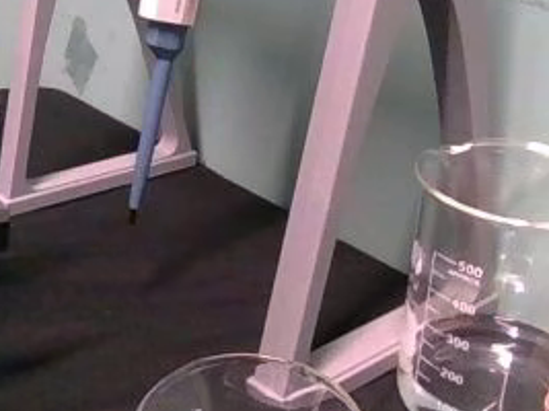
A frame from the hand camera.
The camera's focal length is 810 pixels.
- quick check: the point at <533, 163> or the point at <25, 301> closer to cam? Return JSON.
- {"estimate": "point at <533, 163>"}
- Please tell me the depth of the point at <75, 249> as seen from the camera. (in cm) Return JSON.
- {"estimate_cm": 52.0}
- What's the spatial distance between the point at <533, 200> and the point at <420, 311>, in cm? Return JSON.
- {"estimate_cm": 7.8}
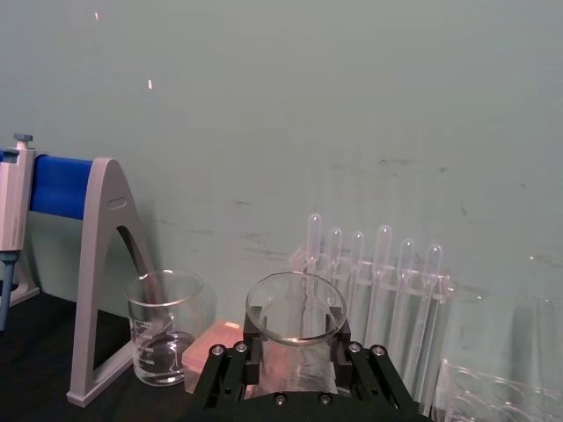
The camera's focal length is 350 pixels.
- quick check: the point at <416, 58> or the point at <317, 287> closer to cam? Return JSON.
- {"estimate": "point at <317, 287>"}
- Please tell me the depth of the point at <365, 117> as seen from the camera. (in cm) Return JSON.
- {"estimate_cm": 35.8}
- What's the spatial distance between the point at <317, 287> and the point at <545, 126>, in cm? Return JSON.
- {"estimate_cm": 28.3}
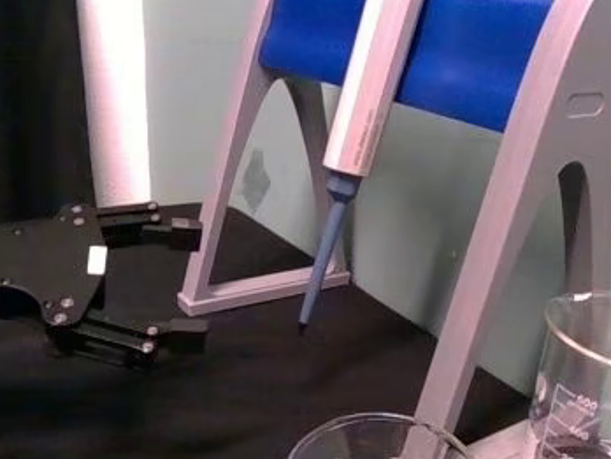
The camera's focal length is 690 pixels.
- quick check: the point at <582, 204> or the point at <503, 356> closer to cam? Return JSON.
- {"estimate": "point at <582, 204>"}
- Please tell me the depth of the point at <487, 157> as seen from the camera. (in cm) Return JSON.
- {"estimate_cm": 50.8}
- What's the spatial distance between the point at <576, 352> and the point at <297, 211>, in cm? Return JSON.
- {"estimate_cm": 46.7}
